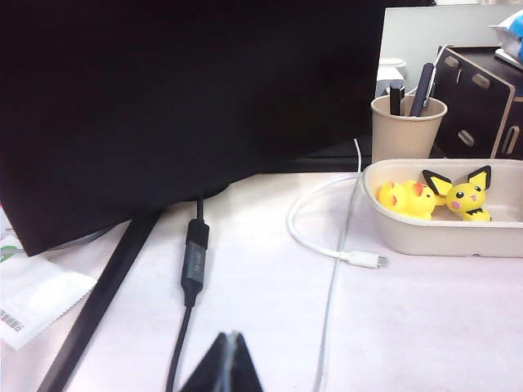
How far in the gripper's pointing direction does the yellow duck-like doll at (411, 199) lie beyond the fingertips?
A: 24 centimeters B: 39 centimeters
A
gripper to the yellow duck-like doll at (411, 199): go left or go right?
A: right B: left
A
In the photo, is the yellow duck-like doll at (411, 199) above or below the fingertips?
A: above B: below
A
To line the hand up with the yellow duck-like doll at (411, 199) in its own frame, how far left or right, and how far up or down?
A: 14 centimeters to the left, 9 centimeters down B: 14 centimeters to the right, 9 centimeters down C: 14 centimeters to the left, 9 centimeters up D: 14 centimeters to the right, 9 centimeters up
B
